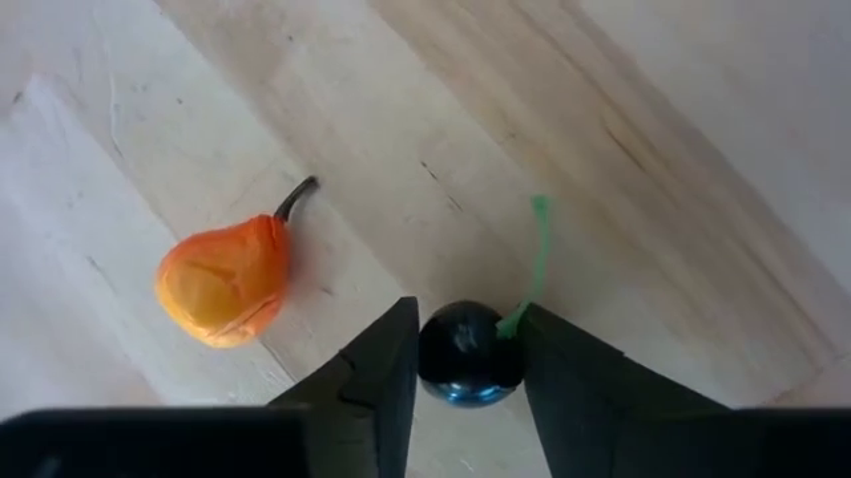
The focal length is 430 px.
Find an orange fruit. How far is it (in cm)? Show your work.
Position in the image: (224, 280)
Edge pixels: (230, 227), (275, 317)
Apparent size = sqrt((275 - 230)^2 + (317 - 227)^2) = 101 px
Actual size ≈ 2.5 cm
Depth = focal length * actual size / apparent size = 430 * 2.5 / 101 = 10.6 cm
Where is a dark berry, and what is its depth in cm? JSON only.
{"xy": [464, 352], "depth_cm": 9.5}
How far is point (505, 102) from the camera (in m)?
0.106
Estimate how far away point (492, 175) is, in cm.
10.8
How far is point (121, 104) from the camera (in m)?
0.130
